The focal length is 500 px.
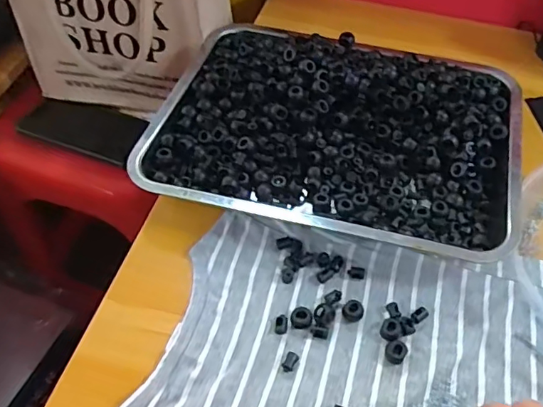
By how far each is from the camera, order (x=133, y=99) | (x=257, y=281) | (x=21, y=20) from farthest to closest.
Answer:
(x=133, y=99), (x=21, y=20), (x=257, y=281)

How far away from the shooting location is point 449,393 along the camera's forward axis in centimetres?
36.0

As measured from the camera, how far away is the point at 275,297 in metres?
0.417

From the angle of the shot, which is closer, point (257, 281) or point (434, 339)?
point (434, 339)

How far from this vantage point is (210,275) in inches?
17.03

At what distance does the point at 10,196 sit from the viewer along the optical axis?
68.1 centimetres

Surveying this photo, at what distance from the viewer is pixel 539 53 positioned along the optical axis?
59.1 cm

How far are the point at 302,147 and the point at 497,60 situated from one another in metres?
0.300

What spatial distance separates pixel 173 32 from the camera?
22.91 inches

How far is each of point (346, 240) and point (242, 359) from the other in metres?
0.137

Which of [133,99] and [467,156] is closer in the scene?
[467,156]

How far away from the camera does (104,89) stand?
2.180ft

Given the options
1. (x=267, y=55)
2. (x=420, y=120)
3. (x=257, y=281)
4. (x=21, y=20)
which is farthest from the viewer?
(x=21, y=20)

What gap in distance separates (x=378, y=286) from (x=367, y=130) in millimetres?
157

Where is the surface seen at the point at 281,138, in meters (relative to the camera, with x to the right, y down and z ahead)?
(0.010, -0.062, 0.481)

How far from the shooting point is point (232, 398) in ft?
1.221

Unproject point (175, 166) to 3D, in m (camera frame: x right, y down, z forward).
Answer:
(-0.090, -0.035, 0.488)

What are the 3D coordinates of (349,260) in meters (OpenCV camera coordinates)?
(0.068, 0.050, 0.430)

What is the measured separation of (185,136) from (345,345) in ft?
0.821

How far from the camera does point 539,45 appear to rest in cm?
59.0

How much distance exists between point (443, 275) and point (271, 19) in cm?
40.3

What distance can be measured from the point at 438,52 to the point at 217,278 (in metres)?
0.409

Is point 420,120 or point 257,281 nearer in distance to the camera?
point 257,281
